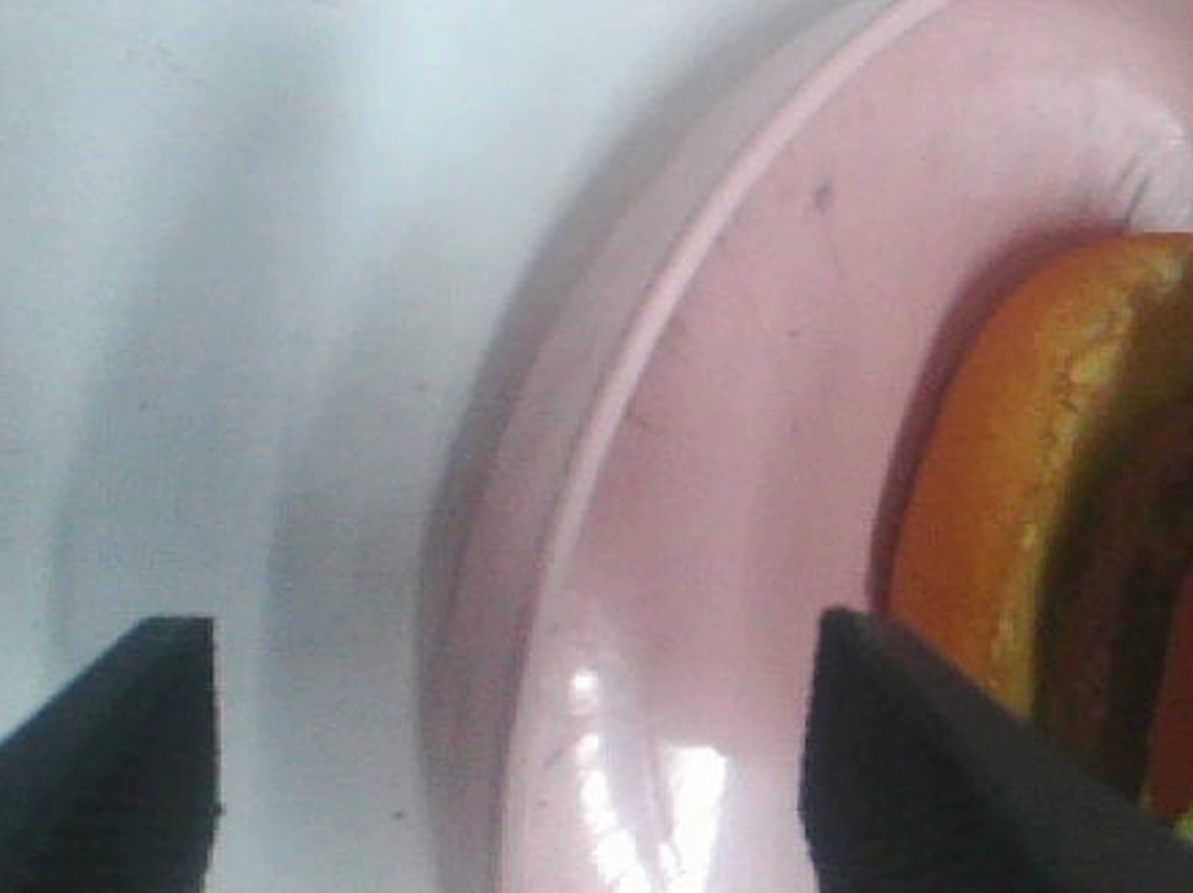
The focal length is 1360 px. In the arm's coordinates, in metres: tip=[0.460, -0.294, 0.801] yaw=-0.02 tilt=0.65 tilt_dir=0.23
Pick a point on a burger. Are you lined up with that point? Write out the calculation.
Burger: pixel (1139, 544)
Spot straight below the gripper: (289, 578)
Gap right in the image ≈ 0.095 m
Gap up in the image ≈ -0.002 m
Image right, in the arm's axes = (cos(yaw), sin(yaw)) = (cos(-0.02), sin(-0.02)) = (1.000, -0.020)
Image up, in the arm's axes = (-sin(yaw), cos(yaw)) = (0.020, 1.000)
Move = gap right × image right + gap up × image up = 0.095 × (1.000, -0.020) + (-0.002) × (0.020, 1.000) = (0.095, -0.004) m
Target = tip + move = (0.460, -0.294) + (0.095, -0.004) = (0.555, -0.298) m
Distance to move = √(0.095² + (-0.004)²) = 0.095 m
Lined up (within 0.02 m)? 0.095 ≥ 0.02, so no
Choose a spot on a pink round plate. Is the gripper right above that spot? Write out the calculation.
Pink round plate: pixel (719, 408)
Spot straight below the gripper: (289, 578)
Gap right in the image ≈ 0.065 m
Gap up in the image ≈ 0.011 m
Image right, in the arm's axes = (cos(yaw), sin(yaw)) = (cos(-0.02), sin(-0.02)) = (1.000, -0.020)
Image up, in the arm's axes = (-sin(yaw), cos(yaw)) = (0.020, 1.000)
Move = gap right × image right + gap up × image up = 0.065 × (1.000, -0.020) + 0.011 × (0.020, 1.000) = (0.065, 0.010) m
Target = tip + move = (0.460, -0.294) + (0.065, 0.010) = (0.525, -0.284) m
Distance to move = √(0.065² + 0.010²) = 0.066 m
Lined up (within 0.02 m)? 0.066 ≥ 0.02, so no
